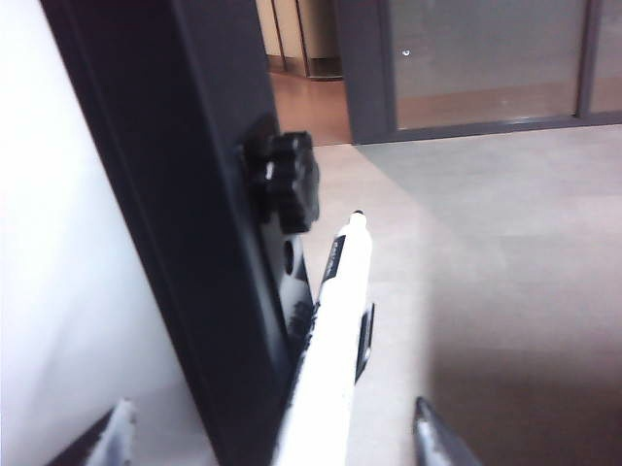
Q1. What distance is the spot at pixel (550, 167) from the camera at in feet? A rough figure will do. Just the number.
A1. 7

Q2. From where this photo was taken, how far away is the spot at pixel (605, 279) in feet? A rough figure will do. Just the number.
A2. 5

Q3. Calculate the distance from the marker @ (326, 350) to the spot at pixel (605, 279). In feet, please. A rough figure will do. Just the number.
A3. 5

